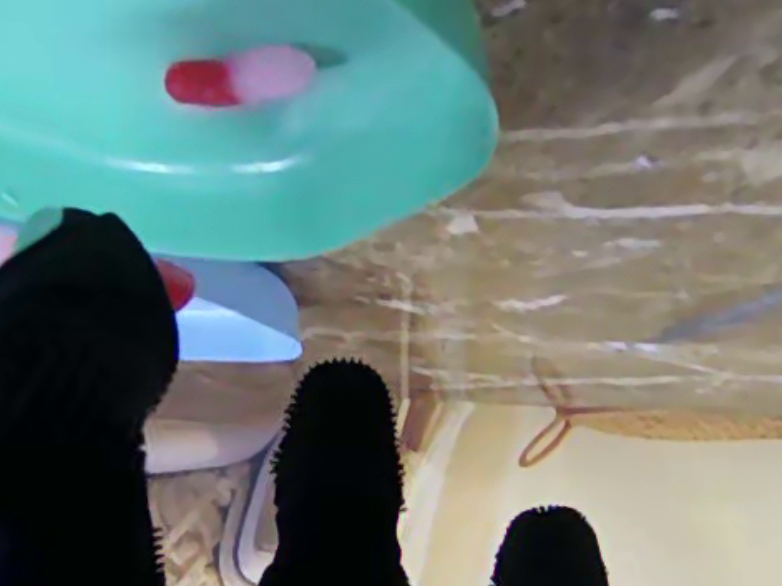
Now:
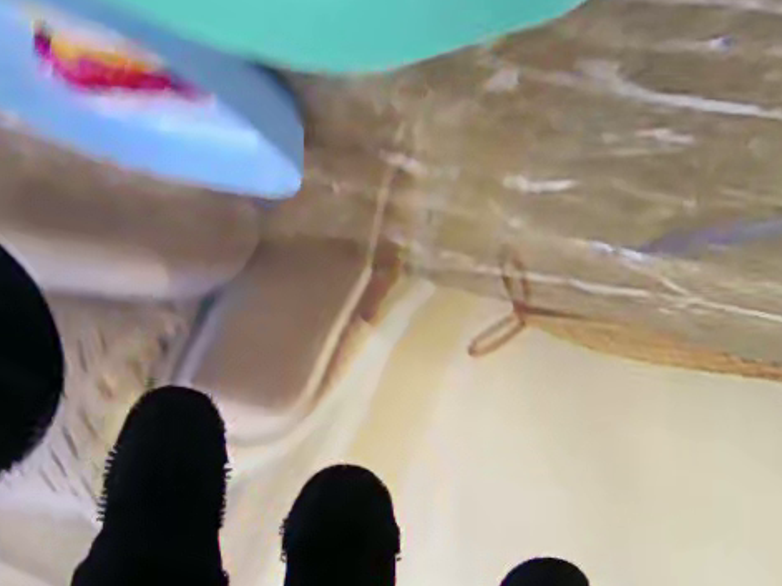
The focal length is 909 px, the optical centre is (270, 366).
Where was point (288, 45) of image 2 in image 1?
[242, 242]
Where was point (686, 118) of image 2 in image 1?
[645, 226]
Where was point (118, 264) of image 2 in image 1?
[167, 440]
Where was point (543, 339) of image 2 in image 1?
[593, 436]
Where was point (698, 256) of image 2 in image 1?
[711, 338]
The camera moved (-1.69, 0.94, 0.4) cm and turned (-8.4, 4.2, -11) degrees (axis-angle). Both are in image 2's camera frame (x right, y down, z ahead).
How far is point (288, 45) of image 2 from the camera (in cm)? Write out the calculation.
Same point in image 1: (242, 242)
Lens distortion: small
With the camera's turn undone = (242, 242) rotated by (8.4, -4.2, 11) degrees = (212, 93)
Parallax in x = 212 - 288 = -76 px
Pixels from centre = 212 - 270 = -58 px
Depth = (focal length * move right - pixels from centre * move ahead) / parallax = (909 * (-1.69) - (-58) * 0.4) / (-76) = (-1536.21 - (-23.2)) / (-76) = -1513.01 / (-76) = 19.9 cm
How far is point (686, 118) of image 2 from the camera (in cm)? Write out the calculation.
Same point in image 1: (645, 226)
Lens distortion: small
With the camera's turn undone = (645, 226) rotated by (8.4, -4.2, 11) degrees = (611, 161)
Parallax in x = 611 - 686 = -75 px
Pixels from centre = 611 - 270 = 341 px
Depth = (focal length * move right - pixels from centre * move ahead) / parallax = (909 * (-1.69) - 341 * 0.4) / (-75) = (-1536.21 - 136.4) / (-75) = -1672.61 / (-75) = 22.3 cm
